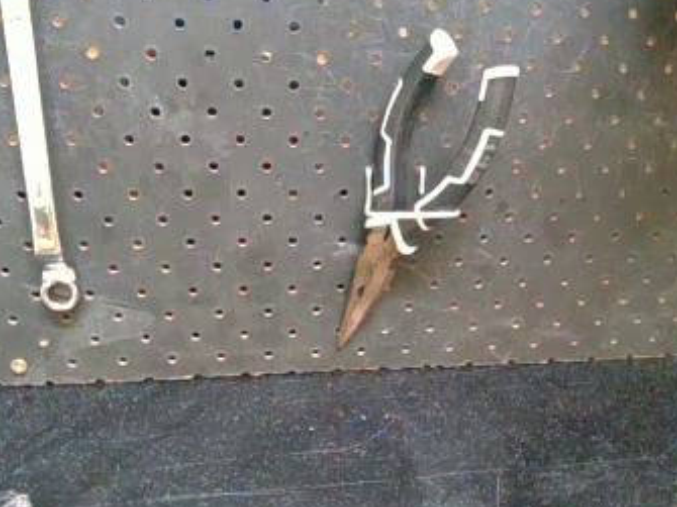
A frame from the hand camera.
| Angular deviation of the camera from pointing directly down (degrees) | 62 |
